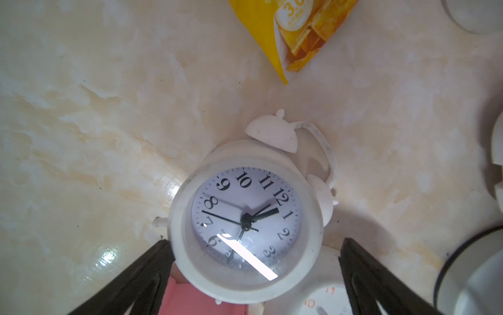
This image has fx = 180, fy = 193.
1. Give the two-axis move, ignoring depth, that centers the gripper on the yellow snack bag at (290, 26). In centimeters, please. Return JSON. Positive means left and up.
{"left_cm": -2.0, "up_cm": 10.1}
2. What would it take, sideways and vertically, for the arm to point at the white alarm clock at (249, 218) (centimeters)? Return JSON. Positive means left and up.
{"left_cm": 0.3, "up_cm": 1.0}
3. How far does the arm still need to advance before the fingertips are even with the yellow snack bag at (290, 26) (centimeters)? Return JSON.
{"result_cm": 4.7}
